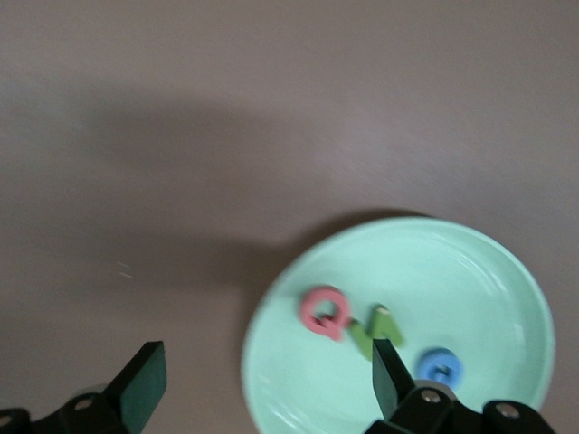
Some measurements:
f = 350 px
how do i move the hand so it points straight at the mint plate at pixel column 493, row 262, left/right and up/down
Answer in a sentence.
To aim the arm at the mint plate at pixel column 493, row 262, jog it 5.5 inches right and 1.0 inches up.

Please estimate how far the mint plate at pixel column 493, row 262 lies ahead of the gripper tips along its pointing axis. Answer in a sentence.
In the pointing direction, the distance still to close between the jaws and the mint plate at pixel column 493, row 262 is 2.4 inches.

